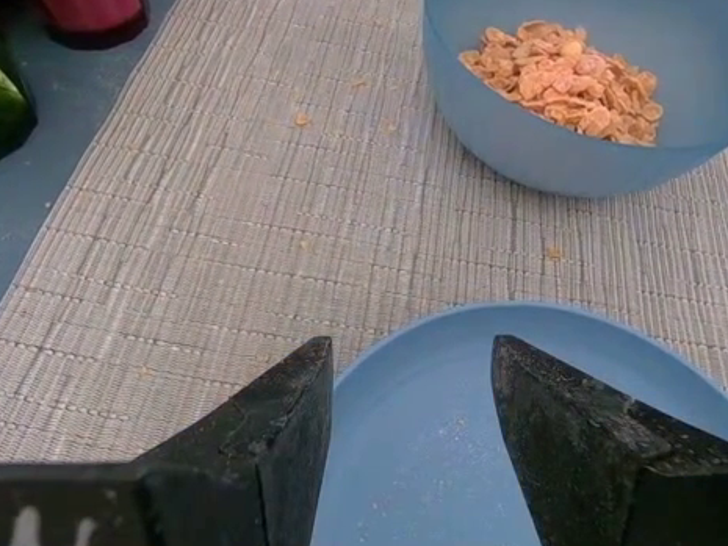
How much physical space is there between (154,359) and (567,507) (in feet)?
0.583

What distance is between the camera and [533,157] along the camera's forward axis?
22.6cm

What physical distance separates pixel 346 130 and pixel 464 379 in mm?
150

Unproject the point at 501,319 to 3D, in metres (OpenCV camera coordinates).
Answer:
(0.056, 0.019, 0.204)

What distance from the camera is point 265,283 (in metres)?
0.230

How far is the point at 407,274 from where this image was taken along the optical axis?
238 mm

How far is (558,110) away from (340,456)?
19.2 centimetres

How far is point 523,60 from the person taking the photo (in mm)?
274

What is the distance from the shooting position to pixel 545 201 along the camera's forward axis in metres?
0.267

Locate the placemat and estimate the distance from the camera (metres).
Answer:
(338, 196), 0.257 metres

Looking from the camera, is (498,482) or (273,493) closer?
(273,493)

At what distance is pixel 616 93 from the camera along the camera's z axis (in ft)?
0.872

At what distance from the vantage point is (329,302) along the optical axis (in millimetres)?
228

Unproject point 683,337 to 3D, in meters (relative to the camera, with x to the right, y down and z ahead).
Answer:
(0.151, 0.030, 0.235)

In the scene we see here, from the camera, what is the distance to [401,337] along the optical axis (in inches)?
7.50

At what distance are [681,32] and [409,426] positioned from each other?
0.870 ft

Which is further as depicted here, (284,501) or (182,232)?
(182,232)

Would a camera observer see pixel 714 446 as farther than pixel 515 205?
No
